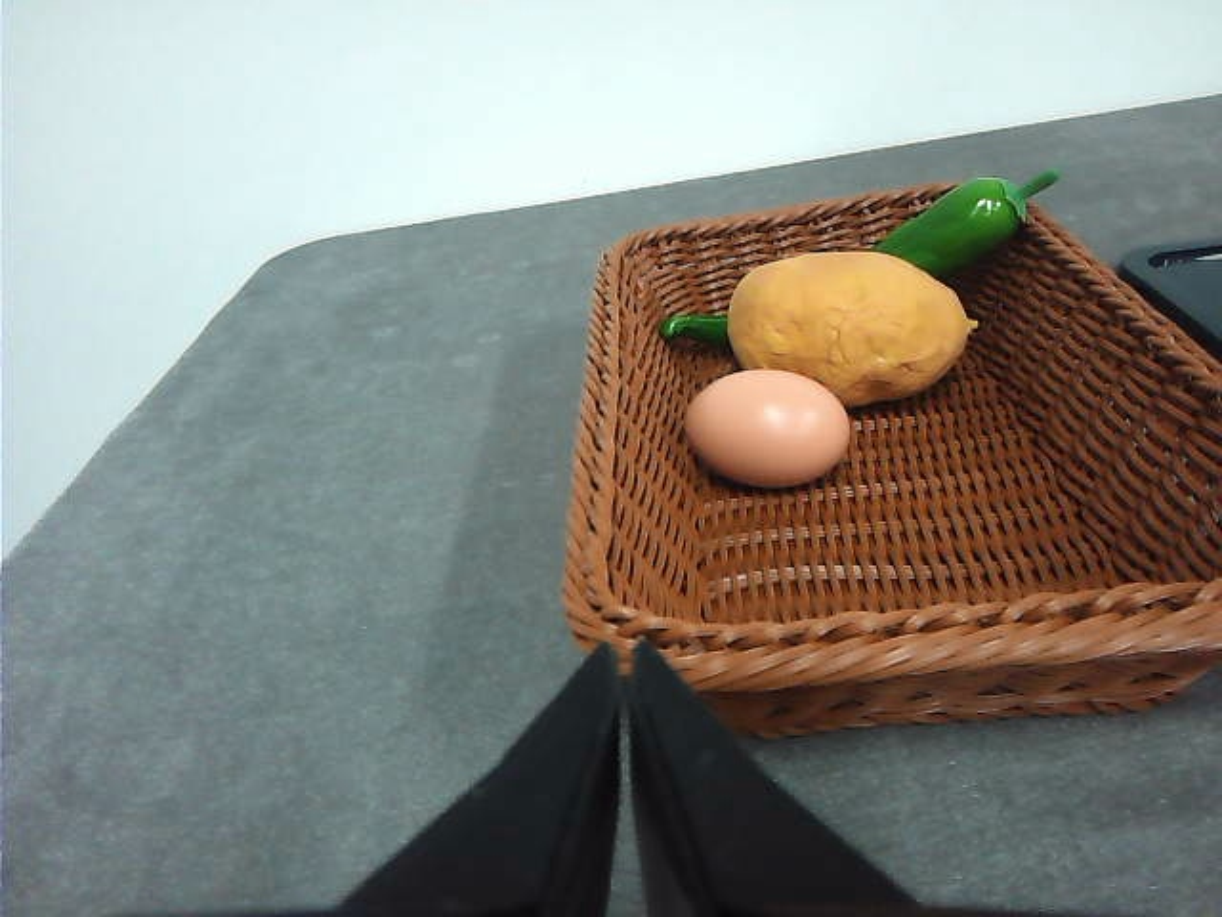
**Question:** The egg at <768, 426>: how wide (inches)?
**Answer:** about 2.3 in

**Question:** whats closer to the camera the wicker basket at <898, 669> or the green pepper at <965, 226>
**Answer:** the wicker basket

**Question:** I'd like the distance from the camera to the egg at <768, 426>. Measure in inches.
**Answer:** about 12.0 in

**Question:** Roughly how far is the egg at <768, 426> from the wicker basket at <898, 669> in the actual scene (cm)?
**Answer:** about 12.7 cm

